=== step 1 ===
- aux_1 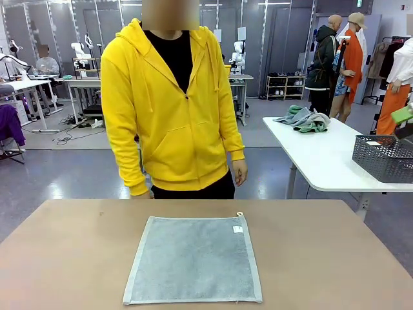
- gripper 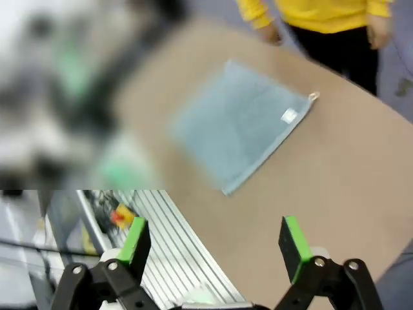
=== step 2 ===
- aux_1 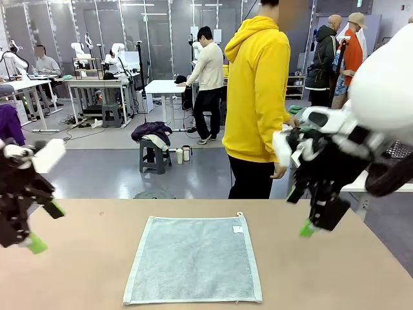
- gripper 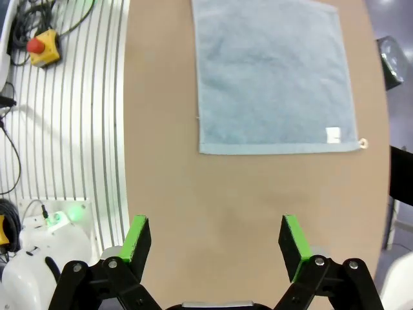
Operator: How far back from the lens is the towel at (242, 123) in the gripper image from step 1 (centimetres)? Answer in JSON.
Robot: {"answer_cm": 65.7}
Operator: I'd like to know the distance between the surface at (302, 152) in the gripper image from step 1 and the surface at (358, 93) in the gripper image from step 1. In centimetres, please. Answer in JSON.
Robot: {"answer_cm": 23.0}
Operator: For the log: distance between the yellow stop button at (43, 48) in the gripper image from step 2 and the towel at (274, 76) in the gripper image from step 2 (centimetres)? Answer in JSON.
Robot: {"answer_cm": 54.1}
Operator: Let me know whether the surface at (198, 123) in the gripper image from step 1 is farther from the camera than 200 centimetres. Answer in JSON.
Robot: {"answer": false}
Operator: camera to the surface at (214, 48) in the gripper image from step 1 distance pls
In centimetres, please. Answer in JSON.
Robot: {"answer_cm": 82.9}
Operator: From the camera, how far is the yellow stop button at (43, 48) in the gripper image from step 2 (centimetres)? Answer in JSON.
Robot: {"answer_cm": 42.8}
